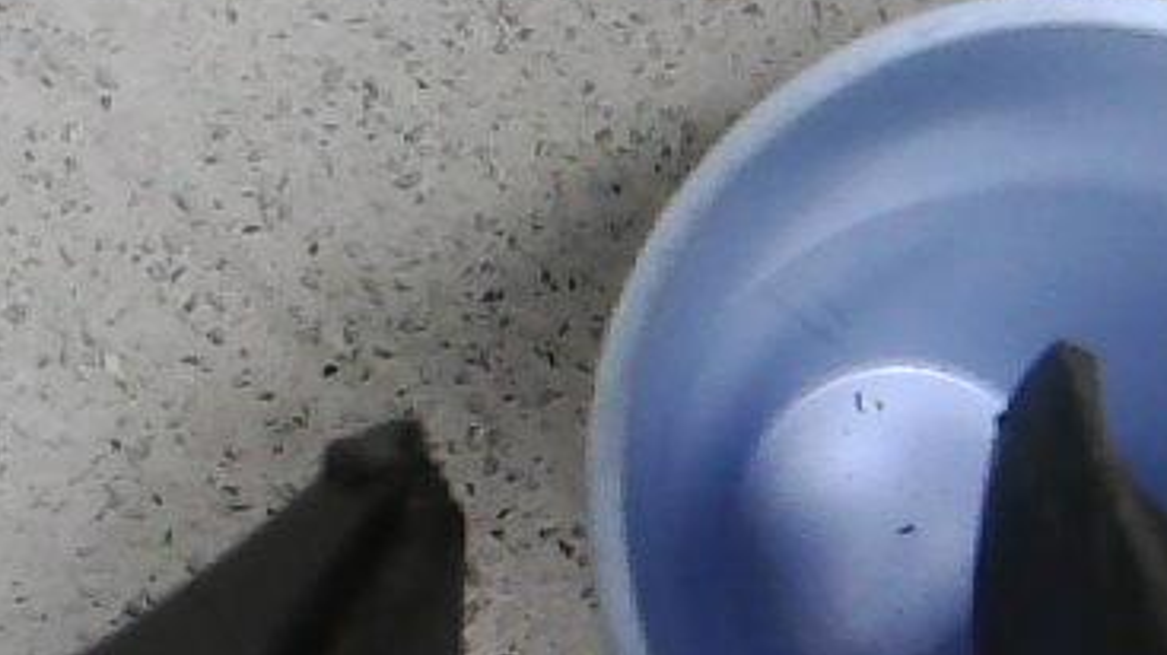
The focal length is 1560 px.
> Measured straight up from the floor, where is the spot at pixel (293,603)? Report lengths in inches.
Relative to the floor, the height of the spot at pixel (293,603) is 5.1 in.
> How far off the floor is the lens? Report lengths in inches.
The lens's height over the floor is 8.7 in.
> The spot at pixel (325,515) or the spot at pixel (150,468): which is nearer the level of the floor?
Of the spot at pixel (325,515) and the spot at pixel (150,468), the spot at pixel (150,468) is lower.
